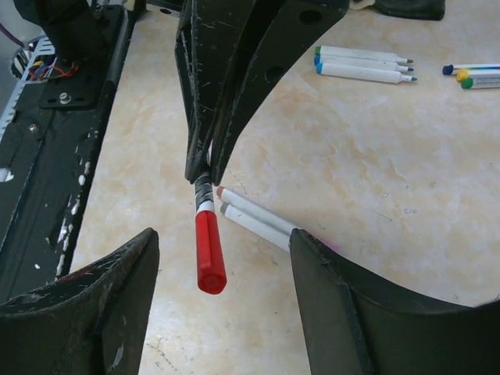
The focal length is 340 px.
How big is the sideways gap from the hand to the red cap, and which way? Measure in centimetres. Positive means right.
-0.6

